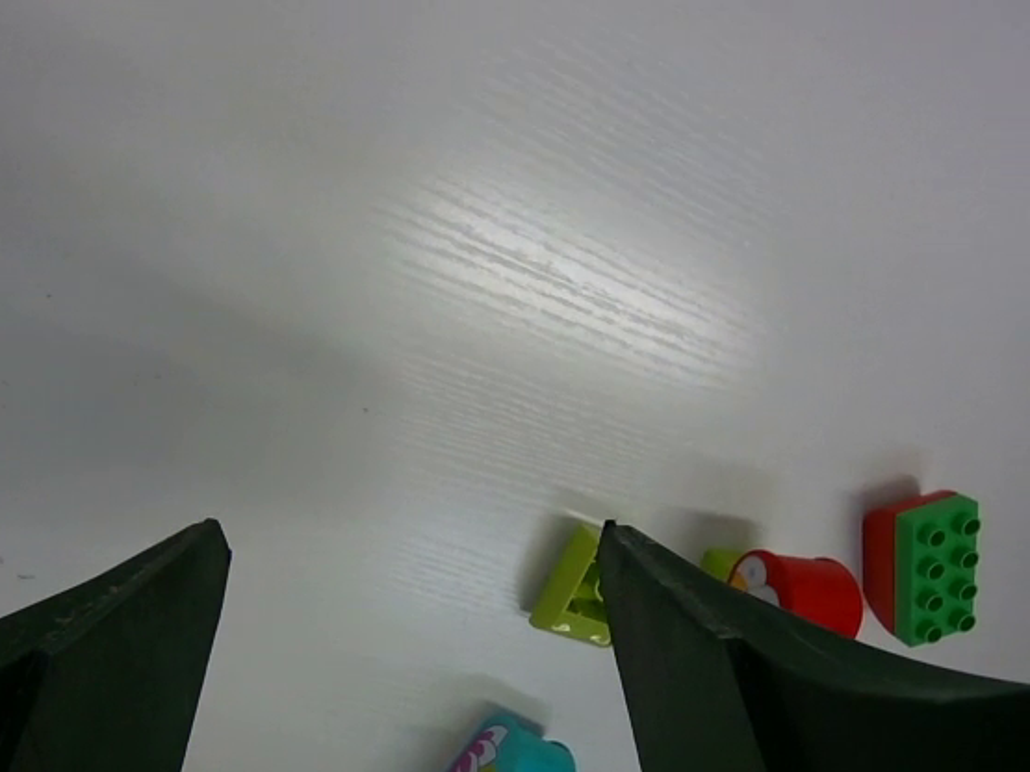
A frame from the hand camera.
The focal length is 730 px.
<question>Looking at this photo, what's the depth of the small green brick at (938,552)? (in inches) Roughly is fine.</question>
<answer>12 inches</answer>
<question>Check whether the width of the small green brick at (938,552) is under 0.8 inches. Yes or no?</question>
<answer>no</answer>
